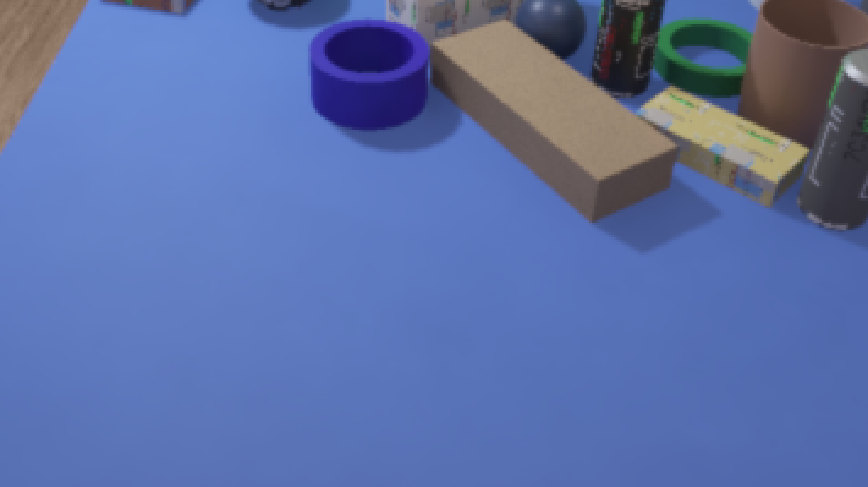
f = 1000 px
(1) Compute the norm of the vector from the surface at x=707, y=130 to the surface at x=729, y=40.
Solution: 7.0 inches
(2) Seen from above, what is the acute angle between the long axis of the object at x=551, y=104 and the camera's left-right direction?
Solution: 56 deg
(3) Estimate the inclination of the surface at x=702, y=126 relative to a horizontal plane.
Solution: 0 deg
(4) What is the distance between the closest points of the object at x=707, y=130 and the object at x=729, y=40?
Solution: 1.5 inches
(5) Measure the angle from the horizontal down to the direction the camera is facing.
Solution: 43 deg
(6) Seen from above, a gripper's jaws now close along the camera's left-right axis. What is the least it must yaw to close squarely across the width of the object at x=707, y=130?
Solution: 50 deg
